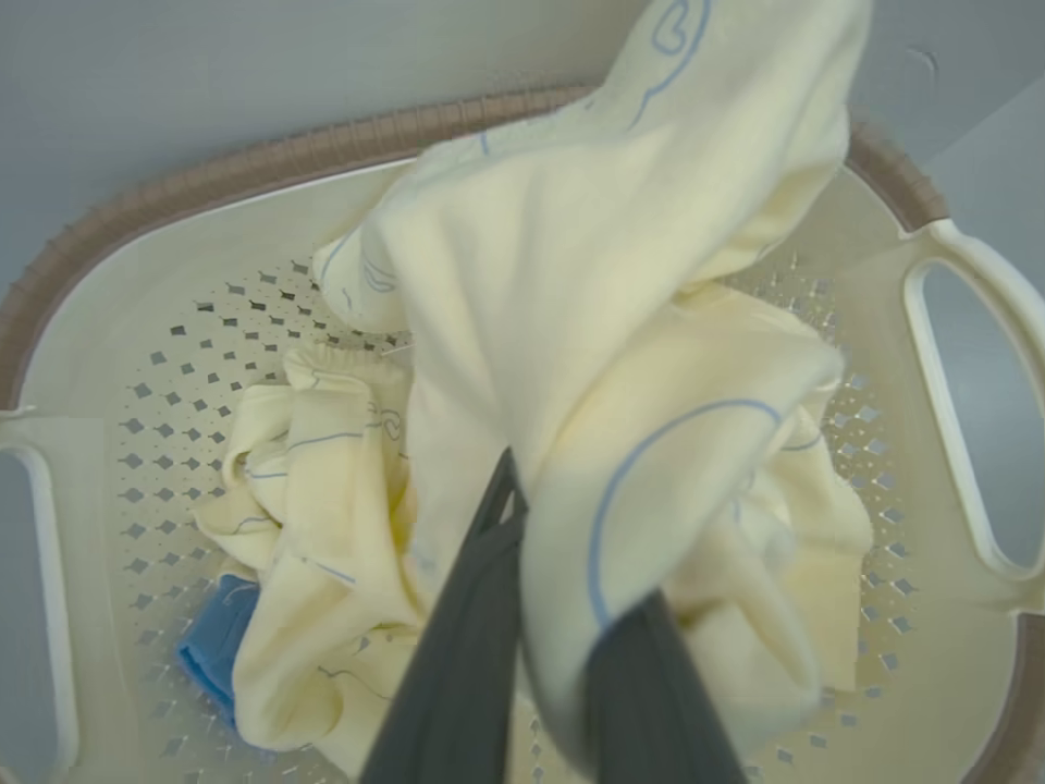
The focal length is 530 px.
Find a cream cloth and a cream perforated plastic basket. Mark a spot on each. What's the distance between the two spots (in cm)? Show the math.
Cream cloth: at (311, 504), depth ~ 19.6 cm
Cream perforated plastic basket: at (161, 303), depth ~ 18.0 cm
Offset in the image plane ~ 8.6 cm
Depth offset = 19.6 - 18.0 = 1.6 cm
Distance = sqrt(offset in the image plane**2 + depth offset**2) = sqrt(8.6**2 + 1.6**2) = 8.7 cm
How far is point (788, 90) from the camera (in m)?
0.09
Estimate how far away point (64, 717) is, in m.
0.16
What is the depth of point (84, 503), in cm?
17.9
